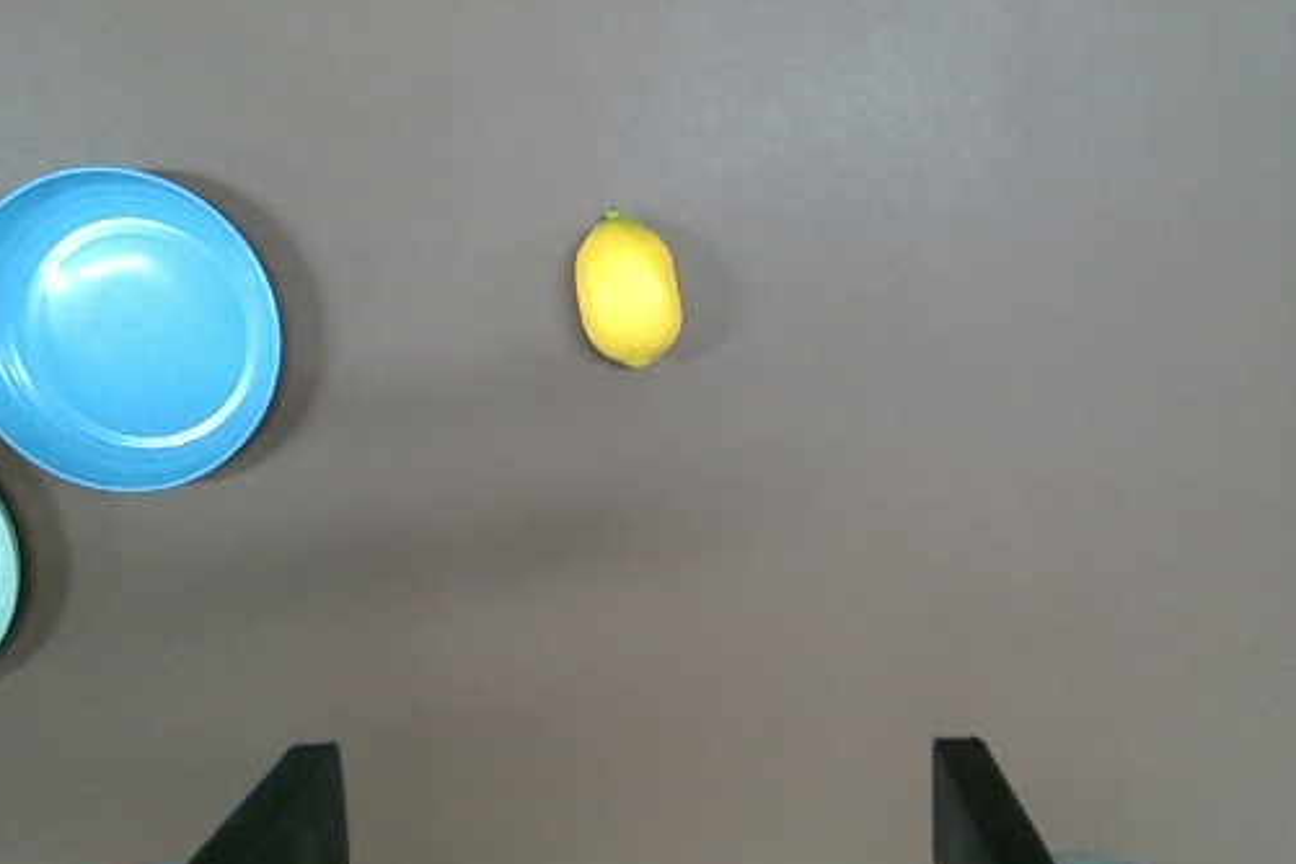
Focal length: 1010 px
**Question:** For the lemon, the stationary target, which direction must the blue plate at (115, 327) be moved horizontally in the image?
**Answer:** right

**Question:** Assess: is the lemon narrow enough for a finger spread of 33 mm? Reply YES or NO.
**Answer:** NO

